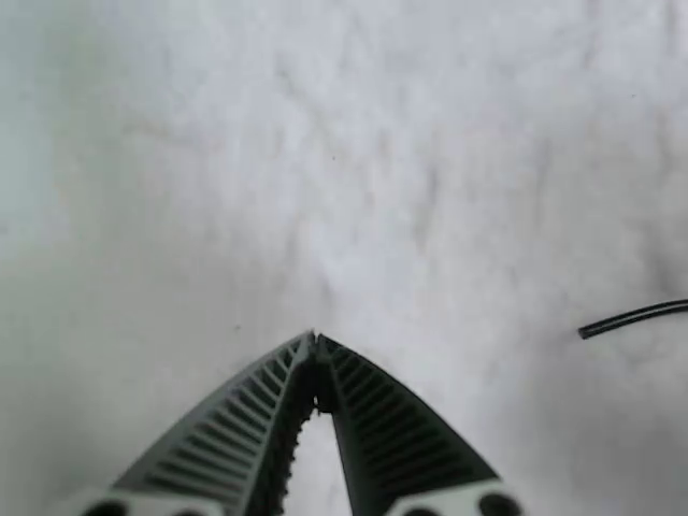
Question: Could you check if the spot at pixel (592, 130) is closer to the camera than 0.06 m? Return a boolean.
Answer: False

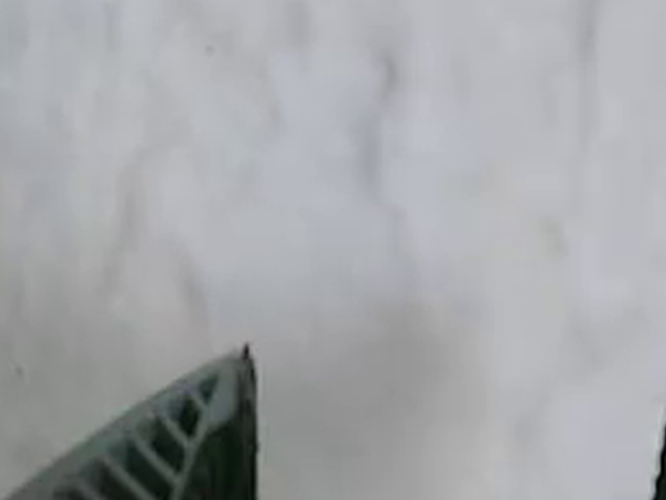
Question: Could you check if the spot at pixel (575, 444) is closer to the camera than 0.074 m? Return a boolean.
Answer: False

